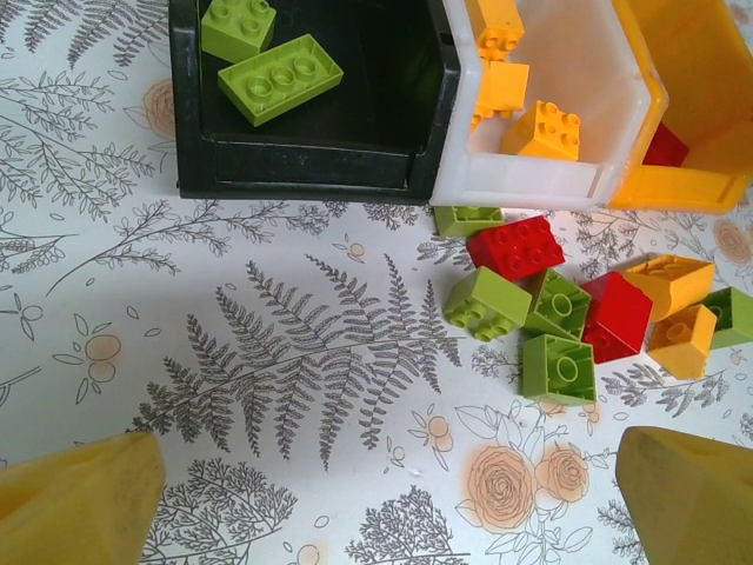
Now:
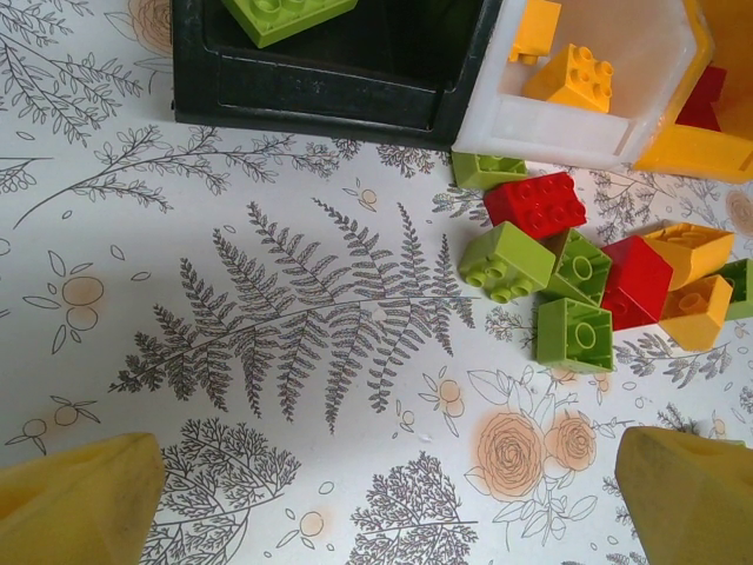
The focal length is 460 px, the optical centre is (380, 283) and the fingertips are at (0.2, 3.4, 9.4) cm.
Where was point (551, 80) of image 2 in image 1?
[525, 132]
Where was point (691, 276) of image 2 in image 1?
[673, 306]
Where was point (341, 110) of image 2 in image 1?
[325, 177]
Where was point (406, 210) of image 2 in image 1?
[392, 259]
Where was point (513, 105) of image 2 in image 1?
[482, 161]
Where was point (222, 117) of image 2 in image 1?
[221, 191]
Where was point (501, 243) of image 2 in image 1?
[477, 287]
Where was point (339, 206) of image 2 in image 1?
[329, 260]
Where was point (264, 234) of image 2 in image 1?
[261, 289]
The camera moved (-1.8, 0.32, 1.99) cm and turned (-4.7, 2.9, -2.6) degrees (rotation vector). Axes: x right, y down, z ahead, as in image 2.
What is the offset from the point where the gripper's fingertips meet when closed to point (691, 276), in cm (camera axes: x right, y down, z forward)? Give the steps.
Same point in image 1: (673, 306)
Lens distortion: small
Corrected for the turn = (673, 306) rotated by (4.7, -2.9, 2.6) degrees = (640, 280)
Parallax in x = 640 - 691 = -51 px
Pixels from centre = 640 - 380 = 260 px
Depth = (focal length * move right - pixels from centre * move ahead) / parallax = (460 * (-1.8) - 260 * 1.99) / (-51) = (-828 - 517.4) / (-51) = -1345.4 / (-51) = 26.4 cm
Right of the camera: about 18.1 cm
Down from the camera: about -0.4 cm
Offset = (right, down, depth) - fingertips = (18.1, -0.4, 26.4) - (0.2, 3.4, 9.4) = (17.9, -3.8, 17.0) cm
Would closing now pinch that exact spot? no
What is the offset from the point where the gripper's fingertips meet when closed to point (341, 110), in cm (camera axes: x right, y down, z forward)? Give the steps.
Same point in image 1: (325, 177)
Lens distortion: small
Corrected for the turn = (325, 177) rotated by (4.7, -2.9, 2.6) degrees = (306, 132)
Parallax in x = 306 - 341 = -35 px
Pixels from centre = 306 - 380 = -74 px
Depth = (focal length * move right - pixels from centre * move ahead) / parallax = (460 * (-1.8) - (-74) * 1.99) / (-35) = (-828 - (-147.26)) / (-35) = -680.74 / (-35) = 19.4 cm
Right of the camera = (x - centre x) * depth / focal length = (341 - 380) * 19.4 / 460 = -1.6 cm
Down from the camera = (y - centre y) * depth / focal length = (110 - 283) * 19.4 / 460 = -7.3 cm
Offset = (right, down, depth) - fingertips = (-1.6, -7.3, 19.4) - (0.2, 3.4, 9.4) = (-1.8, -10.7, 10.0) cm
Would closing now pinch that exact spot? no
